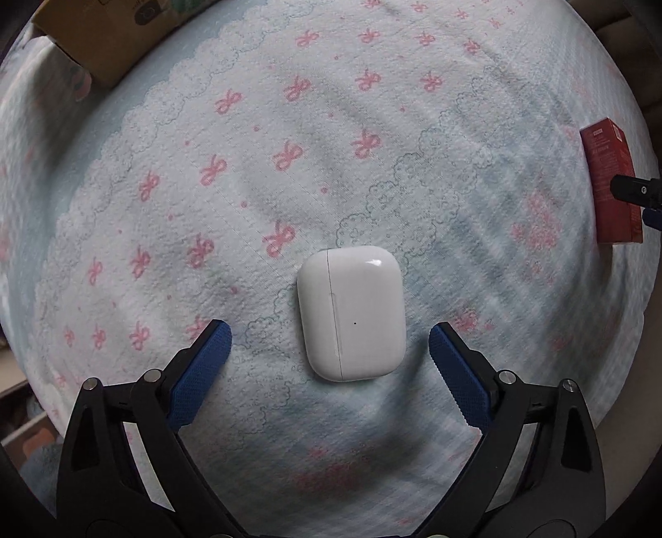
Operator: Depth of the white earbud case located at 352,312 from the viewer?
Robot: Approx. 9.7 centimeters
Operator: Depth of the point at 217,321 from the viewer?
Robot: Approx. 10.0 centimeters
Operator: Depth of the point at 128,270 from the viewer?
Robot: Approx. 10.2 centimeters
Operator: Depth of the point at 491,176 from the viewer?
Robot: Approx. 11.7 centimeters
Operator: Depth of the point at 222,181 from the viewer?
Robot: Approx. 10.9 centimeters
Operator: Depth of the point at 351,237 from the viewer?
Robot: Approx. 11.3 centimeters
